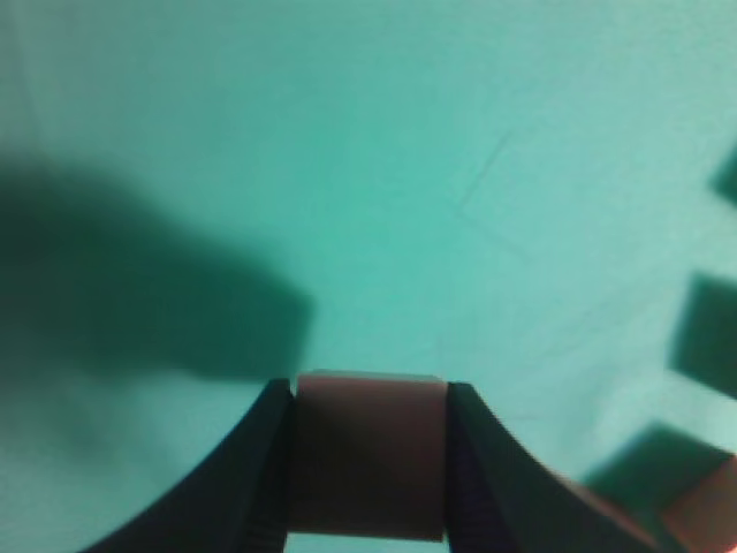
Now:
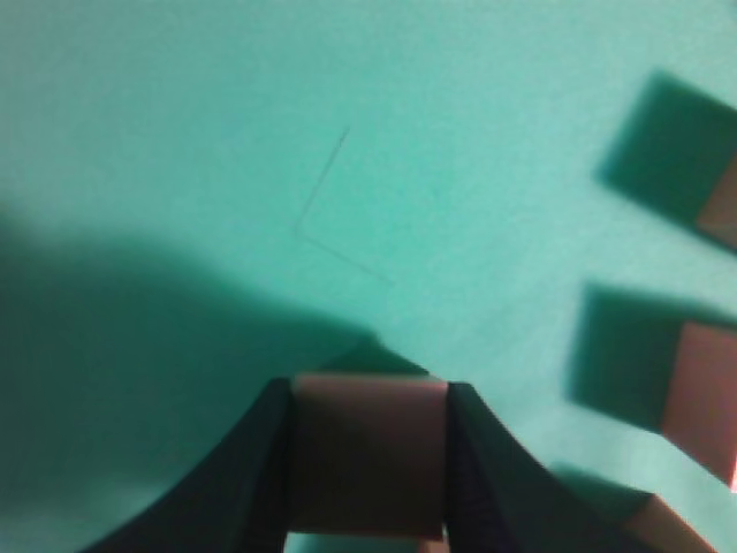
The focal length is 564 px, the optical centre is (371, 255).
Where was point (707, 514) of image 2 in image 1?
out of view
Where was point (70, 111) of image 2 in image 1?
[287, 104]
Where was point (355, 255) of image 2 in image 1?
[501, 234]
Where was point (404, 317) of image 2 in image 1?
[537, 288]
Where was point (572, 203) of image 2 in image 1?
[688, 205]
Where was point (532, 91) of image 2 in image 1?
[661, 111]
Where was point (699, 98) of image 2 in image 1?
out of view
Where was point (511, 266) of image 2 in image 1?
[631, 253]
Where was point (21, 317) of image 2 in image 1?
[235, 261]
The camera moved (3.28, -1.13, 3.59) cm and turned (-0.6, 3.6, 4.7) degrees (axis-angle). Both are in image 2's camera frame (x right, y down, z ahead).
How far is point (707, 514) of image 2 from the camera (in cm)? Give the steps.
Same point in image 1: out of view, so can't triangulate
Depth ≈ 14.7 cm
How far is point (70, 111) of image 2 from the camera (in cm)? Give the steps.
Same point in image 1: (287, 104)
Lens distortion: small
Without the rotation = (287, 104) rotated by (0.6, -3.6, -4.7) degrees = (238, 105)
Disparity in x = 238 − 70 = 168 px
Pixels from centre = 238 − 371 = -133 px
Depth = (focal length × move right − pixels from centre × move ahead) ÷ disparity = (564 × 3.28 − (-133) × 3.59) ÷ 168 = (1849.92 − (-477.47)) ÷ 168 = 2327.39 ÷ 168 = 13.9 cm
